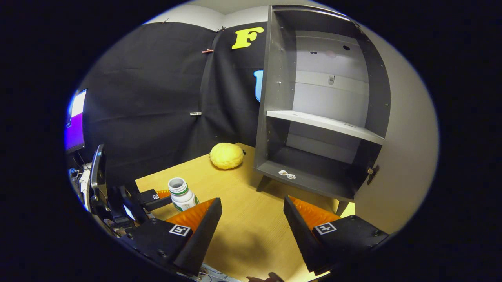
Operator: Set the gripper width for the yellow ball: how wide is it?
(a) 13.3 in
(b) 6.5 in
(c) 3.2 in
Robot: b
